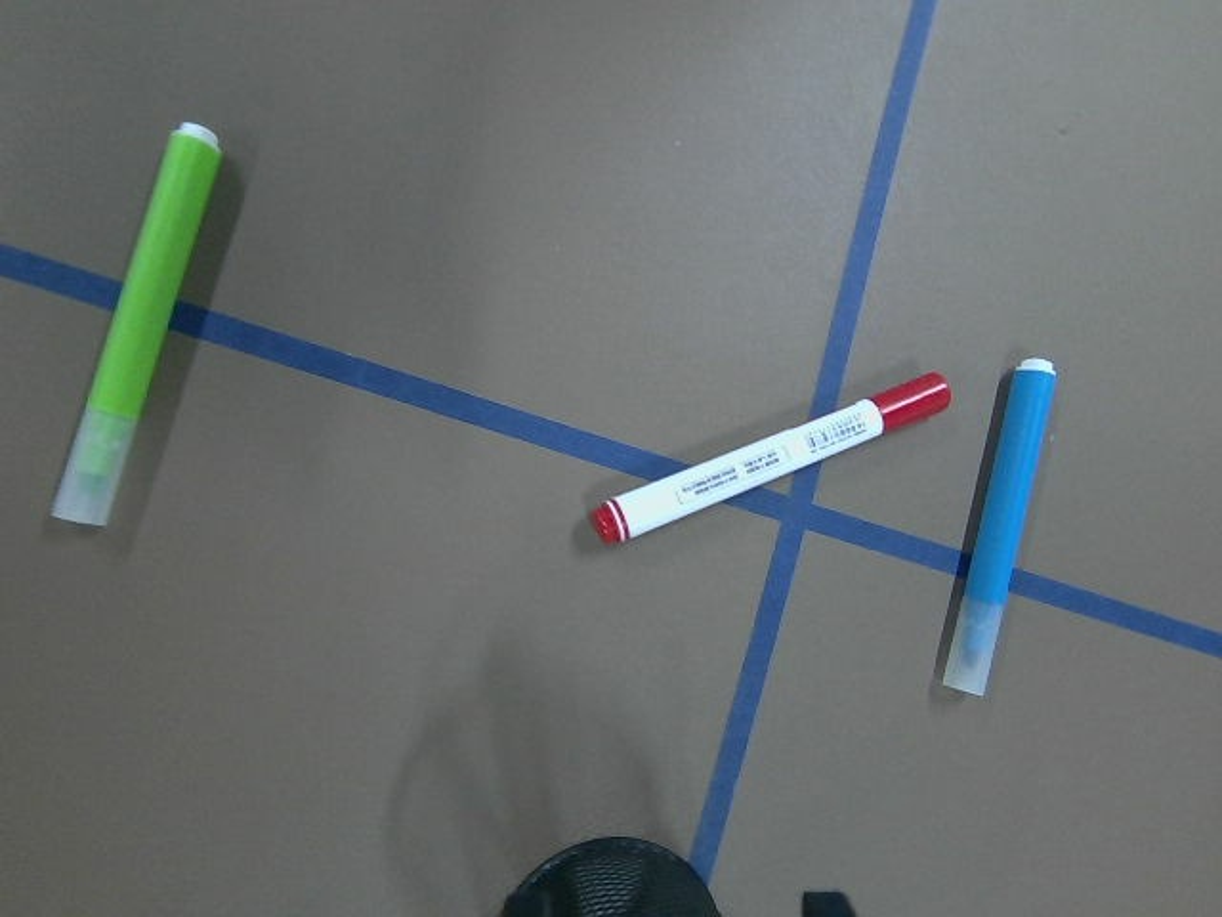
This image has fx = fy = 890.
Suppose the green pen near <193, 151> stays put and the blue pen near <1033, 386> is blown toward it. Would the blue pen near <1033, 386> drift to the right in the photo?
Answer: no
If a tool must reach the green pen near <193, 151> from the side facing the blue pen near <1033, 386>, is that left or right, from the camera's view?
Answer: right
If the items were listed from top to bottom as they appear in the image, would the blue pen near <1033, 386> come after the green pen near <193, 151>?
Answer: yes
